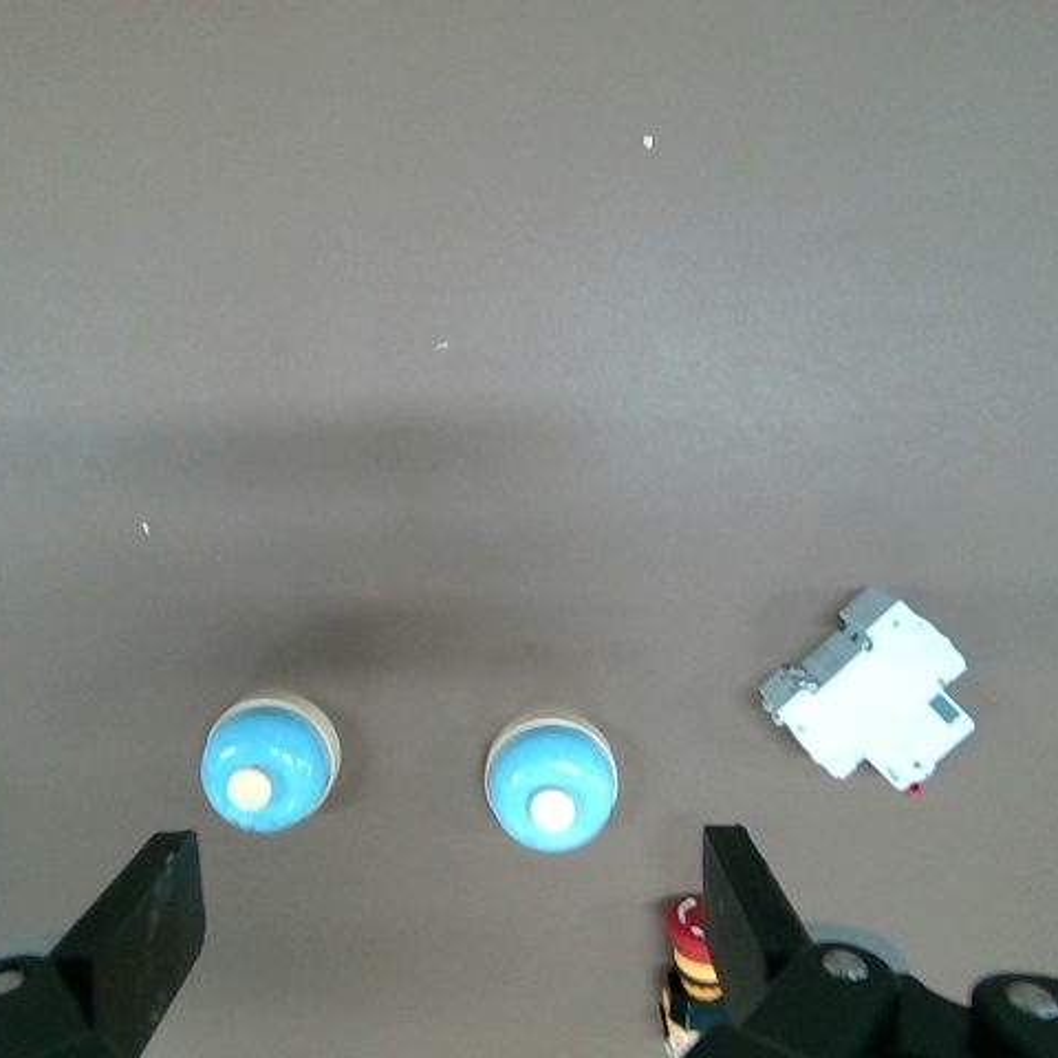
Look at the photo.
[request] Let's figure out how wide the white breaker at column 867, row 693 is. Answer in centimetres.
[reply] 7.9 centimetres
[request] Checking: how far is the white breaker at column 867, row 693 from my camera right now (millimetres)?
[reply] 372 millimetres
